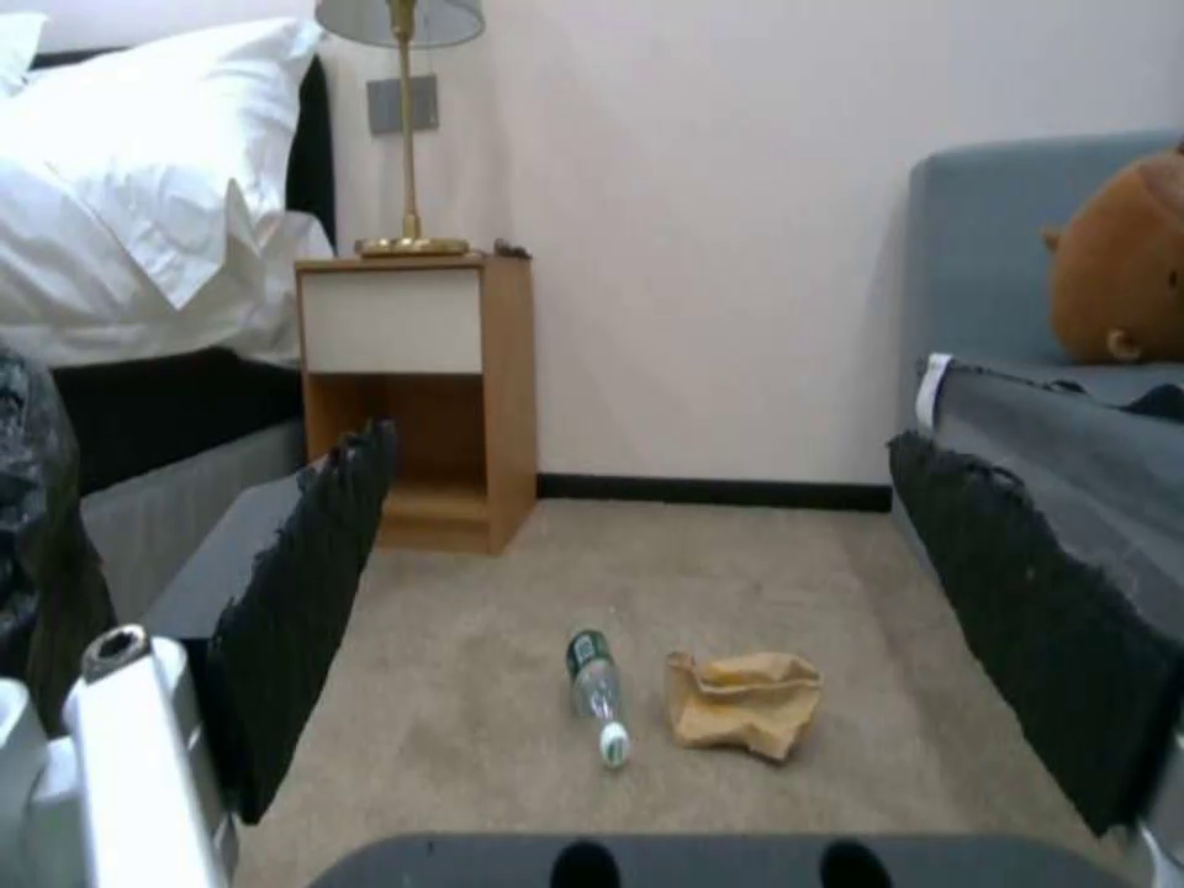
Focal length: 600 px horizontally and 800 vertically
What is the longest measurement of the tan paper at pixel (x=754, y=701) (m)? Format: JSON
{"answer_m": 0.174}
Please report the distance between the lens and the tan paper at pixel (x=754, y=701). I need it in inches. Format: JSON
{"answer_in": 28.2}
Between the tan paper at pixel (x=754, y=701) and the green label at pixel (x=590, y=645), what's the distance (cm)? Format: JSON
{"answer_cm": 20.9}
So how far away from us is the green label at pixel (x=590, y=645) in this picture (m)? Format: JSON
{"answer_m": 0.776}
